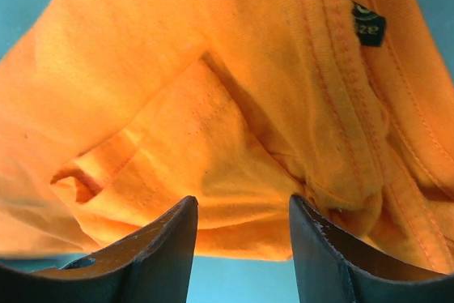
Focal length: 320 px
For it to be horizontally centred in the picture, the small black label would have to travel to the left.
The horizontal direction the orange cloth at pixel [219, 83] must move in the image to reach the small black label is right.
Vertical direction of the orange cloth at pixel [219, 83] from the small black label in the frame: down
